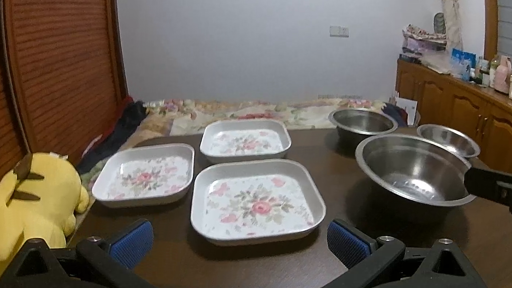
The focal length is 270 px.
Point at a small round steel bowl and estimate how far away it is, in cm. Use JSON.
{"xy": [455, 140], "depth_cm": 37.4}
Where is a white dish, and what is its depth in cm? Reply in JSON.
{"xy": [268, 199], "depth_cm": 32.5}
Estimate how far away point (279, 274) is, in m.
0.232
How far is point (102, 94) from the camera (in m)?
1.095
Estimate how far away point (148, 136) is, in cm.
110.6
